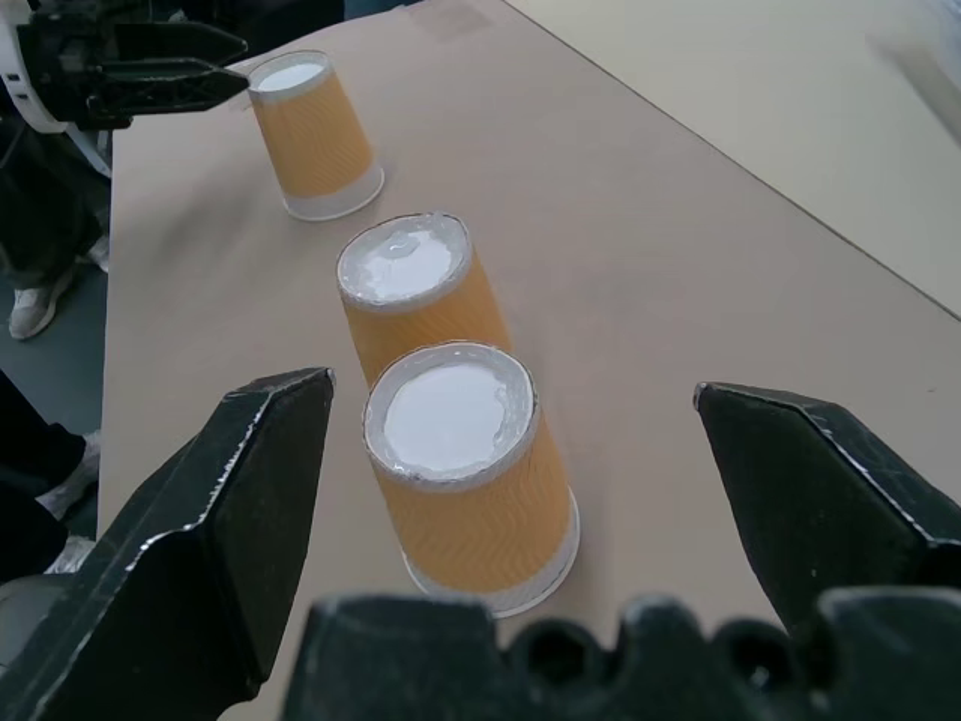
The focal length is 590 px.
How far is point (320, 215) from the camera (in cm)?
39.0
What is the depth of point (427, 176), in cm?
40.6
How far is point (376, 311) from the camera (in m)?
0.214
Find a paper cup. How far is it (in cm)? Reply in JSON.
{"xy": [328, 171], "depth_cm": 37.0}
